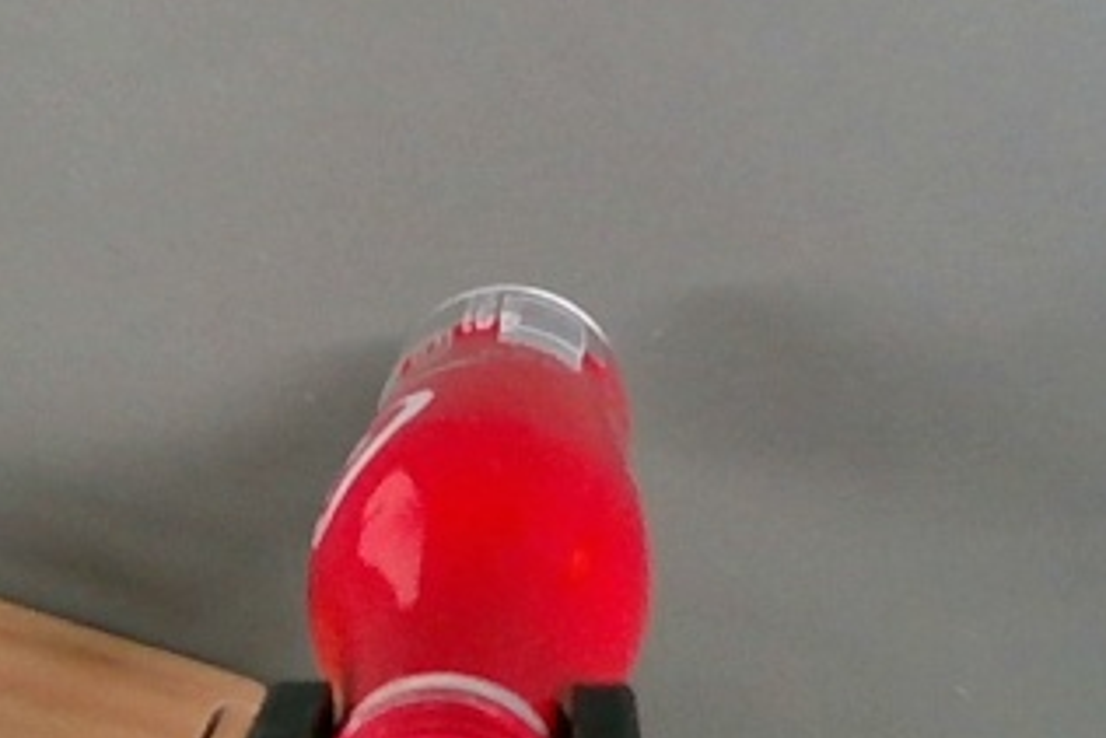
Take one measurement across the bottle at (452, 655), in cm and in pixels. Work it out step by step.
Actual size: about 4.2 cm
Edge pixels: (318, 653), (633, 660)
Apparent size = sqrt((633 - 318)^2 + (660 - 653)^2) = 315 px
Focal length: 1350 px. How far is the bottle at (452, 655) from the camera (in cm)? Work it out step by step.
Depth = focal length * actual size / apparent size = 1350 * 4.2 / 315 = 18.0 cm
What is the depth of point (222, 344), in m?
0.411
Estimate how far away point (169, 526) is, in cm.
42.5
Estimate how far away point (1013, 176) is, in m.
0.397
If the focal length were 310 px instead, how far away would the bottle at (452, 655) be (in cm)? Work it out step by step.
Depth = focal length * actual size / apparent size = 310 * 4.2 / 315 = 4.1 cm
